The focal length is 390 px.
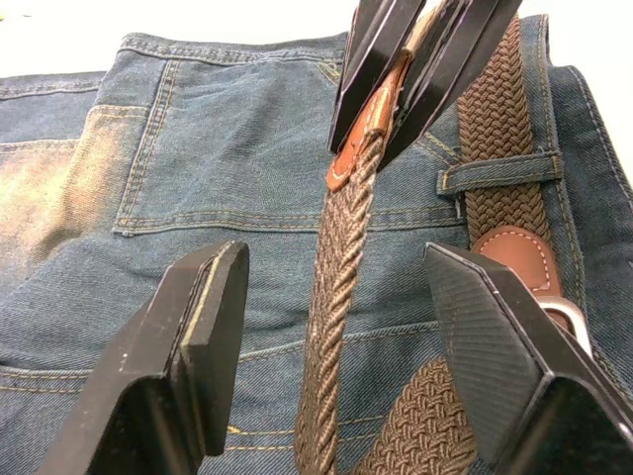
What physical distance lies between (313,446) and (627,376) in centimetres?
13.1

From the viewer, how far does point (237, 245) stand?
0.089 metres

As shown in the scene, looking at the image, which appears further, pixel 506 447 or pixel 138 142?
pixel 138 142

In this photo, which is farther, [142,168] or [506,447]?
[142,168]

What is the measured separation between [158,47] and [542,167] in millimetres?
249

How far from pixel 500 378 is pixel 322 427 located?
0.112 ft

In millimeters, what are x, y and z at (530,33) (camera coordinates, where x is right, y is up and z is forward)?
(117, 111, 209)

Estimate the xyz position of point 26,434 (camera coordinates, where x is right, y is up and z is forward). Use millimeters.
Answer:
(-131, -90, 173)

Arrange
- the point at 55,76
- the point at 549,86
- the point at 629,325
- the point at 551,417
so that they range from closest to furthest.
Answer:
the point at 551,417
the point at 629,325
the point at 549,86
the point at 55,76

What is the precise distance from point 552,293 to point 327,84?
173 millimetres

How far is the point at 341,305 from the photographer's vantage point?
8.2 centimetres

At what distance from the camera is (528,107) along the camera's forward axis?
18.8cm

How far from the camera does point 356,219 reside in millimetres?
87

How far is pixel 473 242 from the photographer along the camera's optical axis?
173mm

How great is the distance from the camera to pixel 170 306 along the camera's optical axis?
6.5cm

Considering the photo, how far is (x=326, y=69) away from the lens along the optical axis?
0.248m

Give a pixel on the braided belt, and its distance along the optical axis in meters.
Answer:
(336, 298), 0.083 meters

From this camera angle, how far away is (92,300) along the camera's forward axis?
19.7 centimetres
